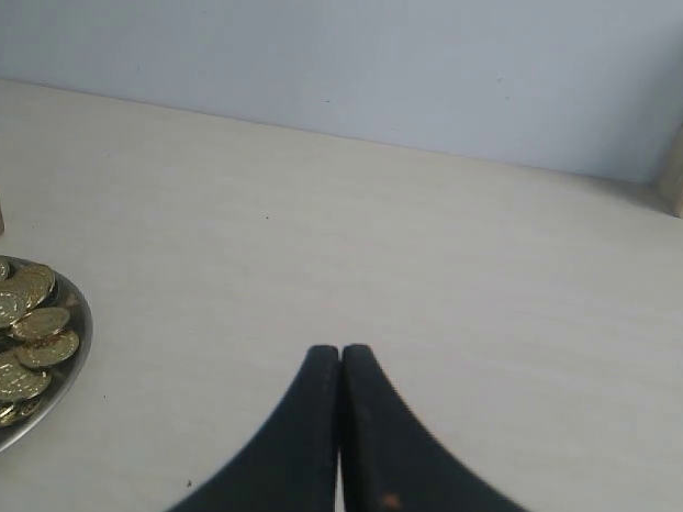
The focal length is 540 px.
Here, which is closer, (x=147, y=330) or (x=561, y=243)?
(x=147, y=330)

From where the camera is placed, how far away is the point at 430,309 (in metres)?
0.431

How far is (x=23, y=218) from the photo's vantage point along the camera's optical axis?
0.466 meters

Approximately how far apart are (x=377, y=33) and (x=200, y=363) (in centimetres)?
42.2

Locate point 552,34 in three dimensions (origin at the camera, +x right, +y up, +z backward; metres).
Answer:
(0.224, 0.235, -0.572)

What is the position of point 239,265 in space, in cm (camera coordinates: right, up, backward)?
(-8.4, -0.8, -44.7)

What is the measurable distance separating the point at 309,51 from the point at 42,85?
0.368 meters

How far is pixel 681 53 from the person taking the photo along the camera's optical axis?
0.564 meters

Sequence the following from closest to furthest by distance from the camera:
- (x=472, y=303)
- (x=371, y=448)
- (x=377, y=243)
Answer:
1. (x=371, y=448)
2. (x=472, y=303)
3. (x=377, y=243)

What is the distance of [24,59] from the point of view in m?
0.694

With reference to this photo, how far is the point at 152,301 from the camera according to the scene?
400 millimetres

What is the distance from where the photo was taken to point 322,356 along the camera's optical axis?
10.9cm

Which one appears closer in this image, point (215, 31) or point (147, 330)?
point (147, 330)

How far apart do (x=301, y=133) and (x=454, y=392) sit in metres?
0.419

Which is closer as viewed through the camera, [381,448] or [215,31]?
[381,448]

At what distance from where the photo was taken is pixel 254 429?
0.323 meters

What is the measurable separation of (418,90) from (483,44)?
8.6 centimetres

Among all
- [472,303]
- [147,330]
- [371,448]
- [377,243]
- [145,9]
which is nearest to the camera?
[371,448]

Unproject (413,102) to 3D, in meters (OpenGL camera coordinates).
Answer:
(0.086, 0.183, -0.642)

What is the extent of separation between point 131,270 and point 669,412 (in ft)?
1.310

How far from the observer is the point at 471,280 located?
1.538 feet

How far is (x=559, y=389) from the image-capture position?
377 mm

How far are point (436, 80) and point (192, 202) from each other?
1.025 feet
